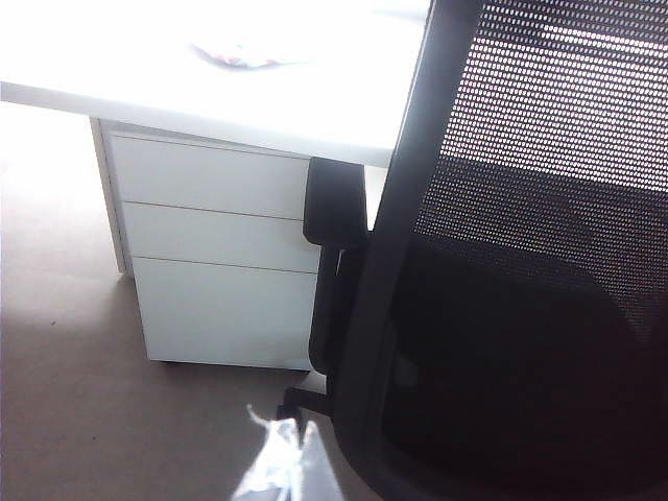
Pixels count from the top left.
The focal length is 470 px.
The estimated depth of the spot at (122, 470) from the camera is 96.6cm.
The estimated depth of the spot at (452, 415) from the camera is 58.9cm.
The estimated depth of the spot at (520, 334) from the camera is 51.2cm.
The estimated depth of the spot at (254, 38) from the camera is 66.6cm.
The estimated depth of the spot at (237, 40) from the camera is 64.5cm.
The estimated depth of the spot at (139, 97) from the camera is 52.3cm.
